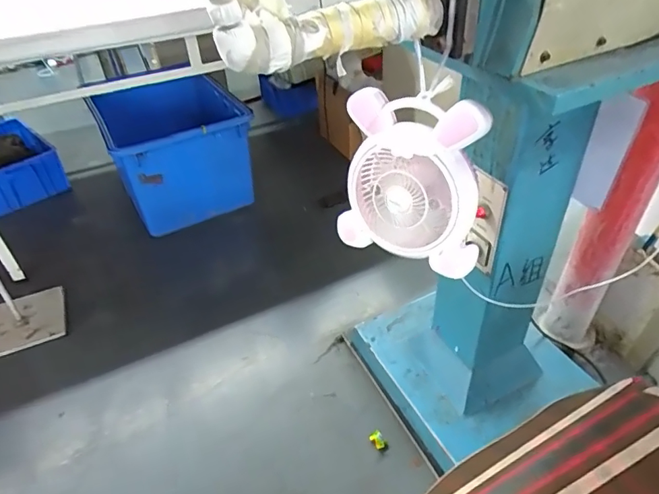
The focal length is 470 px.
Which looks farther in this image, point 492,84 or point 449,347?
point 449,347

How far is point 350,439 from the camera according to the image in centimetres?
124.0

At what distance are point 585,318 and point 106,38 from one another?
5.341 feet

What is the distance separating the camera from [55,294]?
5.494ft

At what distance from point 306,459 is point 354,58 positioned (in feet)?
6.89

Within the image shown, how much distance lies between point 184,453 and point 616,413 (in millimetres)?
1068

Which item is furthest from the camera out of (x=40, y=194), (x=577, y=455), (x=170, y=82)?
(x=40, y=194)

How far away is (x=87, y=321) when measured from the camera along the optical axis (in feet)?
5.97

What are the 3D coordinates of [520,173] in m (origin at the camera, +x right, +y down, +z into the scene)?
(0.333, -0.127, 0.825)

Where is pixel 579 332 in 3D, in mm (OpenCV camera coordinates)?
(732, 251, 1386)

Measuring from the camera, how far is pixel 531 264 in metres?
1.02

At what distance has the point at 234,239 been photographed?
1940 millimetres

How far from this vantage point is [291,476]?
3.978 ft

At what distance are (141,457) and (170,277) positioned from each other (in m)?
0.80

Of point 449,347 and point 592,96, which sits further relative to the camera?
point 449,347

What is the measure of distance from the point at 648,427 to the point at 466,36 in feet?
1.75

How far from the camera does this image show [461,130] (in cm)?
68.4

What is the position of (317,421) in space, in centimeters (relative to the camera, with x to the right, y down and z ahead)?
(-3.2, 47.0, 127.5)

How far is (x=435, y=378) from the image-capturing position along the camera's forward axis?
49.03 inches

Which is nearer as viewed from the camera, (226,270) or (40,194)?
(226,270)

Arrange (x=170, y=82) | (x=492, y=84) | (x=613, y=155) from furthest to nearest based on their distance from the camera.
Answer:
(x=170, y=82), (x=613, y=155), (x=492, y=84)

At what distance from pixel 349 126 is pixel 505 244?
4.832ft

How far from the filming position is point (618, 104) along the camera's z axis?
770 mm
